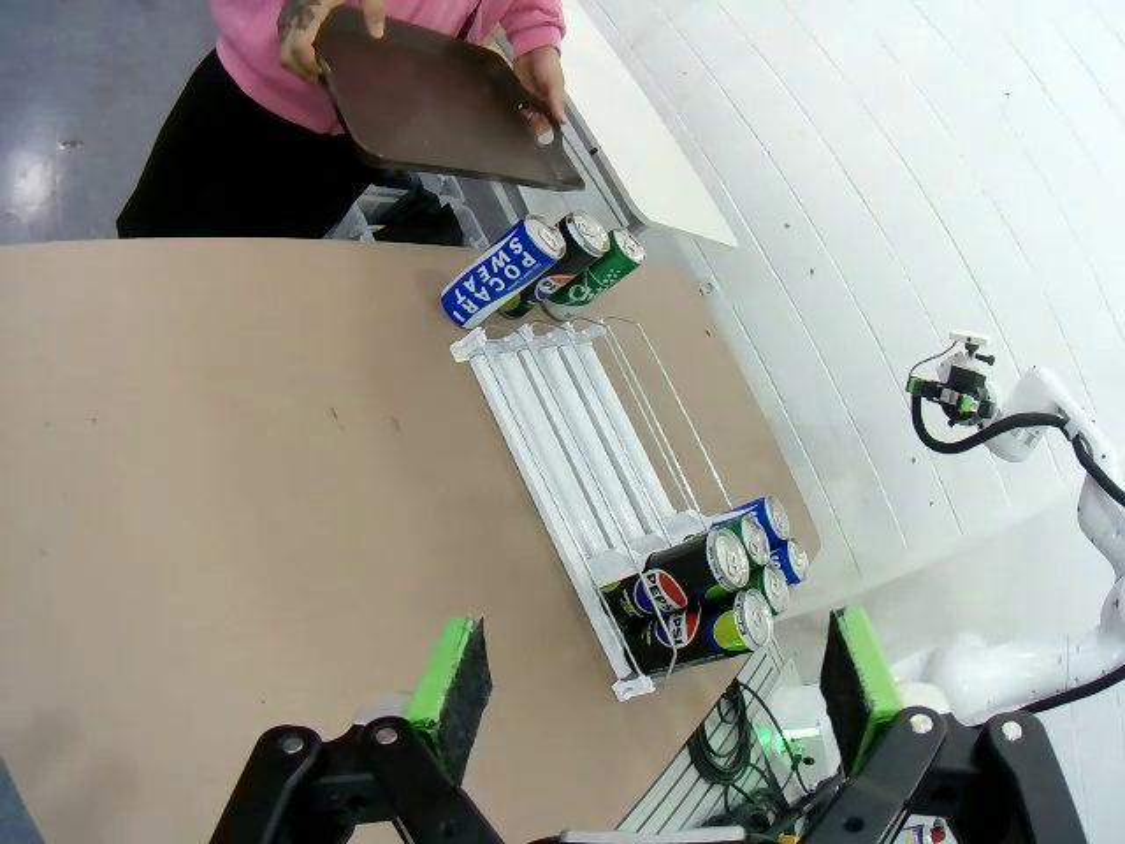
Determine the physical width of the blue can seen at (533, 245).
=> 4.6 cm or so.
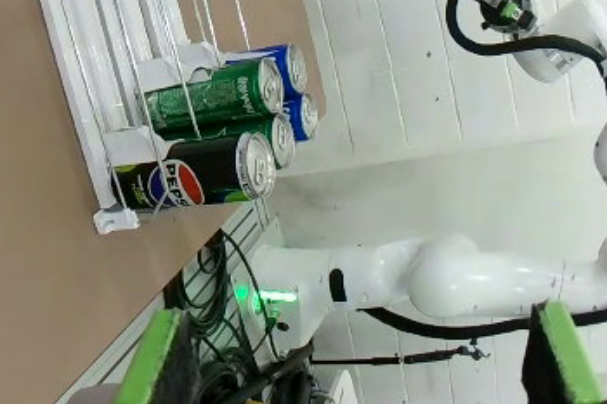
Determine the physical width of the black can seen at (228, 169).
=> 5.2 cm or so.
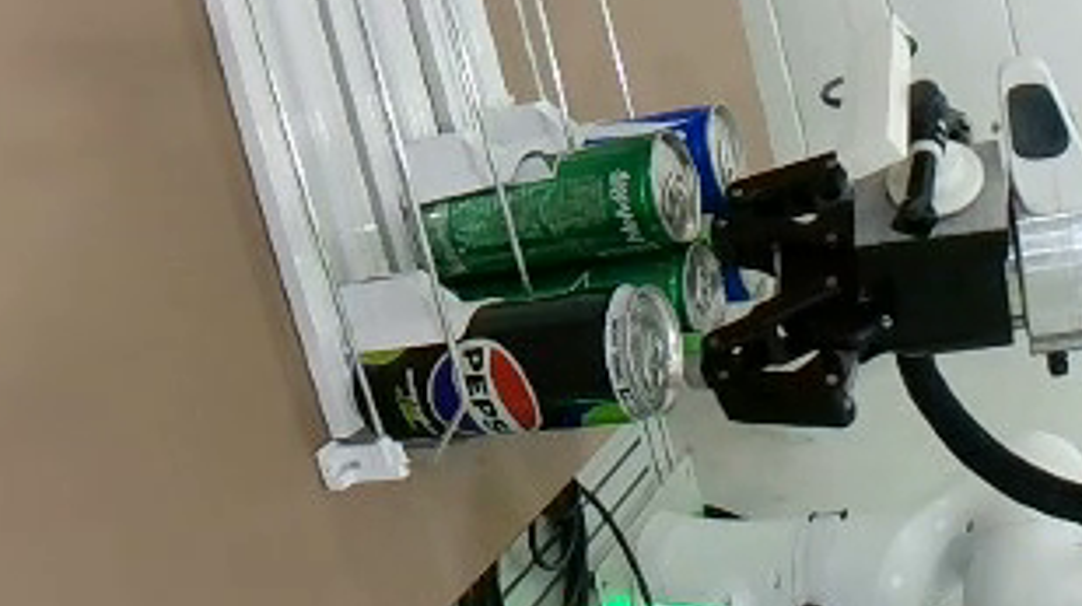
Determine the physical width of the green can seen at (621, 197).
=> 4.2 cm or so.
